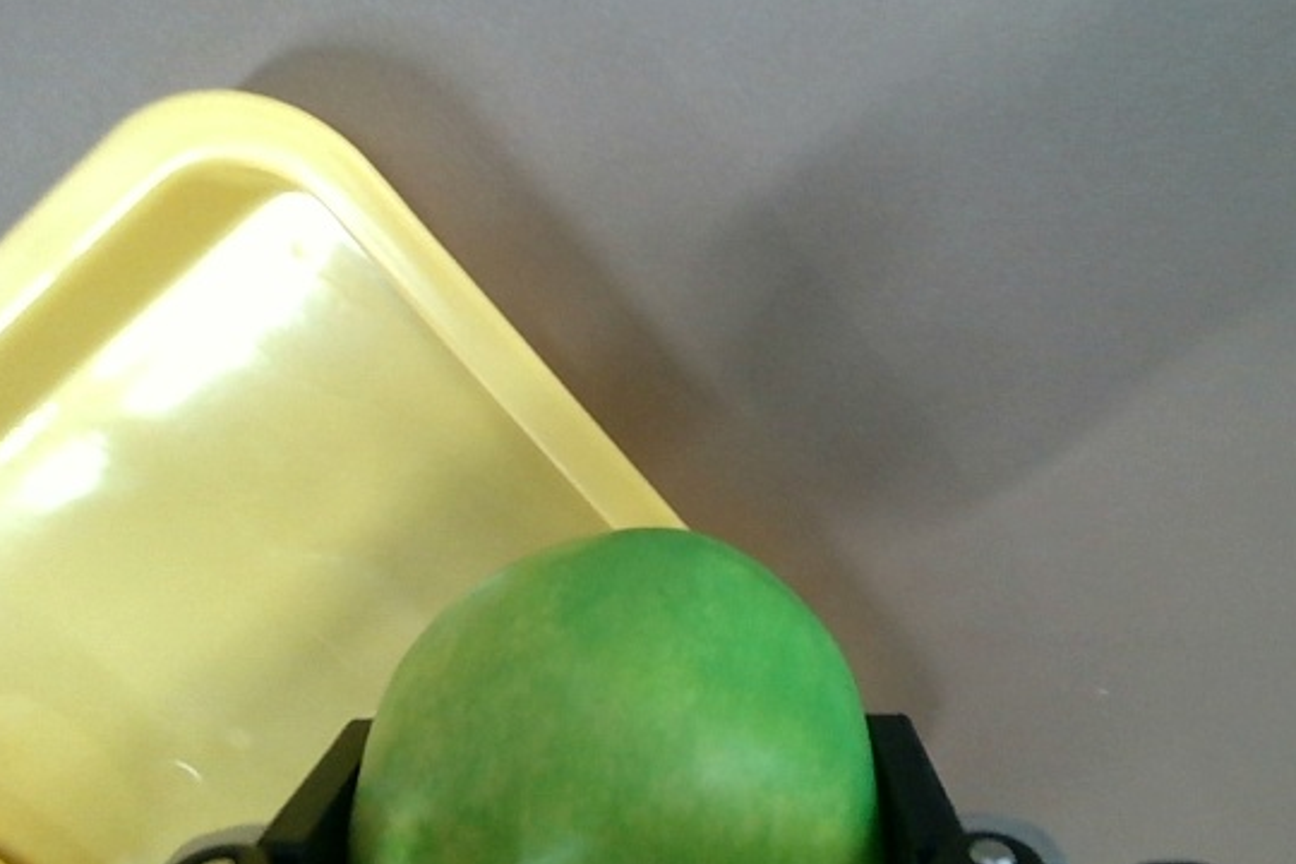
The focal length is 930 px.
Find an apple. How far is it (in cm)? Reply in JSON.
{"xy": [613, 764], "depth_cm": 11.5}
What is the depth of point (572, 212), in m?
0.222
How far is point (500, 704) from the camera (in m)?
0.120
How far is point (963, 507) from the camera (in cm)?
25.1
